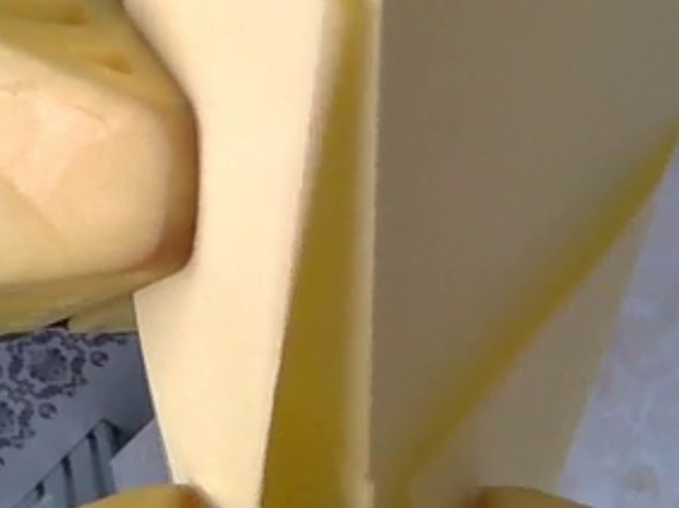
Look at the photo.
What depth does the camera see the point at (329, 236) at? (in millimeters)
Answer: 66 millimeters.
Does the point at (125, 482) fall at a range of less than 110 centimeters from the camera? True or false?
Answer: True.
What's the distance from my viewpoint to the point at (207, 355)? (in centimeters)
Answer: 8.7 centimeters.
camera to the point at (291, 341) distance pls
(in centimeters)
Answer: 7.0 centimeters.
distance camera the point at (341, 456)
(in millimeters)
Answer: 74 millimeters.
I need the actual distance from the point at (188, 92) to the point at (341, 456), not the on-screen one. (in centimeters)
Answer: 3.5 centimeters.
